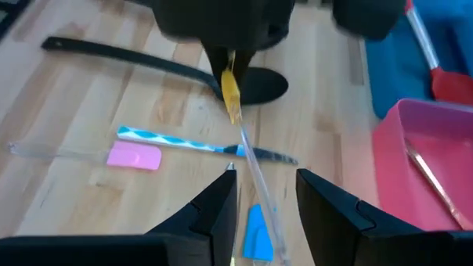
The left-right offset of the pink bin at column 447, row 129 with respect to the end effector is 274mm to the right.
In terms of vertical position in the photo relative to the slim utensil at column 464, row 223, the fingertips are further up.
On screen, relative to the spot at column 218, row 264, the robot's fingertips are higher.
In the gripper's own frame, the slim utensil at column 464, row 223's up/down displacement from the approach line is 155mm down.
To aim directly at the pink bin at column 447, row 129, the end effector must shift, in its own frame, down.
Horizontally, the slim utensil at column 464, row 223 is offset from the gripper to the right.
